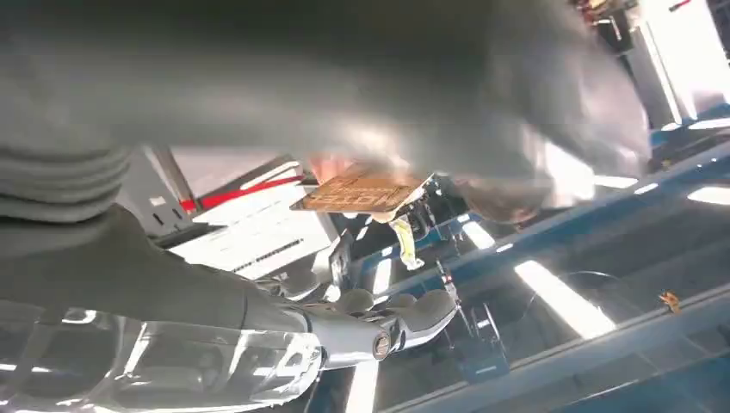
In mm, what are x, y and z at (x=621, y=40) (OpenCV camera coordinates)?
(1693, -1122, 2441)

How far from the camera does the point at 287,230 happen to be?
6003 mm

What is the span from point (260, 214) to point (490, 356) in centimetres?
459.6

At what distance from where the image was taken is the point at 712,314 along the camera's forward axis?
76.28 inches

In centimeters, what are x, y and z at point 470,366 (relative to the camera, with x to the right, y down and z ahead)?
(57.5, 86.1, 203.2)

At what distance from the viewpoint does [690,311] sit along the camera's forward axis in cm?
195.9

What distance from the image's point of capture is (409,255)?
80.72 inches

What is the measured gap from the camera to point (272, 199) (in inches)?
231.57

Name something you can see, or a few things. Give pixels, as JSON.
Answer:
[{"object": "card", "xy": [361, 190]}]

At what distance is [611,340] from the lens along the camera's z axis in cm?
205.1

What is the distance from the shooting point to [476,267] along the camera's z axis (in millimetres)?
4291

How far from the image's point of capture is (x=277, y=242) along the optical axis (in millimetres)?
6028

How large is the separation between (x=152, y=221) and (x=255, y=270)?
508.9 centimetres
